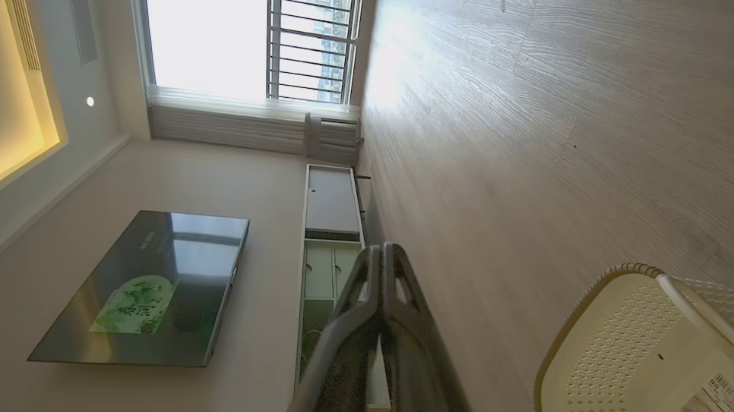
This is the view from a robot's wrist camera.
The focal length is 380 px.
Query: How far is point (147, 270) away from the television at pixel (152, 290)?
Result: About 0.18m.
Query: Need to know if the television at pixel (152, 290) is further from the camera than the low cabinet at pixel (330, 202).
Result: Nope.
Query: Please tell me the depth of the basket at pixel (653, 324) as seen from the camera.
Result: About 0.43m.
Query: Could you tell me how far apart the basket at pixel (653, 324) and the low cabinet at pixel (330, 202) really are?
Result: About 2.05m.
